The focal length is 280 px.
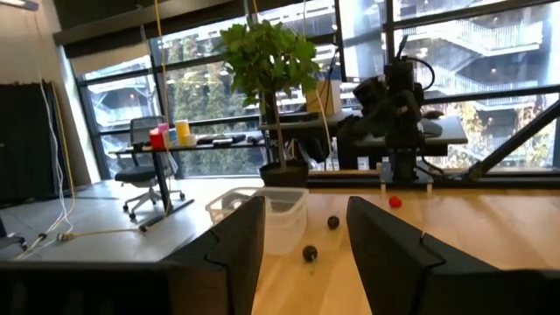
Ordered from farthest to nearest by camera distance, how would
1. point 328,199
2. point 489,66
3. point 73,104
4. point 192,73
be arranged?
point 73,104
point 192,73
point 489,66
point 328,199

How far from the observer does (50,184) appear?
3664 millimetres

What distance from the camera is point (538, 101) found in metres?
2.380

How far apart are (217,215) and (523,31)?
118.30 inches

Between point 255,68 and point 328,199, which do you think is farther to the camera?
point 328,199

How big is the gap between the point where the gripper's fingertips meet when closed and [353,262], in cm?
37.7

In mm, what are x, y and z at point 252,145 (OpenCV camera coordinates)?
(-230, -112, 2162)

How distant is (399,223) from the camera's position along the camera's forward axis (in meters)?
0.080

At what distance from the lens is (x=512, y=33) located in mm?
2341

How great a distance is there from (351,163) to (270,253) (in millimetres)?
664

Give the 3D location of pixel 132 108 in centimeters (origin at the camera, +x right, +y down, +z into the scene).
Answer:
(-200.1, -68.6, 375.6)

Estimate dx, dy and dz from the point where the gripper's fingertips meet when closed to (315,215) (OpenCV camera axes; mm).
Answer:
(63, 104, 521)

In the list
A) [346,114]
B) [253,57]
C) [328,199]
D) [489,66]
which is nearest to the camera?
[253,57]

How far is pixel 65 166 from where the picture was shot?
3.786 meters

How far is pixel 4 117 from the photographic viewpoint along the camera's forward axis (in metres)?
3.456

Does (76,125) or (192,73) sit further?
(76,125)

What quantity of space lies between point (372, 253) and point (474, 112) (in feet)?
9.849

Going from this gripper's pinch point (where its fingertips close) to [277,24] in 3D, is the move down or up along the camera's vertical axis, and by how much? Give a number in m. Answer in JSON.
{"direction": "up", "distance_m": 0.293}

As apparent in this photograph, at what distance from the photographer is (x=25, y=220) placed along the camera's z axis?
3.179m

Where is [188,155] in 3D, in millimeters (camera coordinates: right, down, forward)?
(-1168, -63, 3517)

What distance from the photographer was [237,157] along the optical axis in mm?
3353

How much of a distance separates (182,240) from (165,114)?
1.881 meters

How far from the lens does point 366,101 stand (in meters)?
0.587

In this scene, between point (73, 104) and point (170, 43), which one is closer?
point (170, 43)

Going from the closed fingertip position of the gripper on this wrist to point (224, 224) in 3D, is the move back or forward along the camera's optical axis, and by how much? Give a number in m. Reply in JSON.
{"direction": "back", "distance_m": 0.032}

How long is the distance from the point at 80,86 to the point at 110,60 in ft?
2.125

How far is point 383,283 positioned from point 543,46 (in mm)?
3218
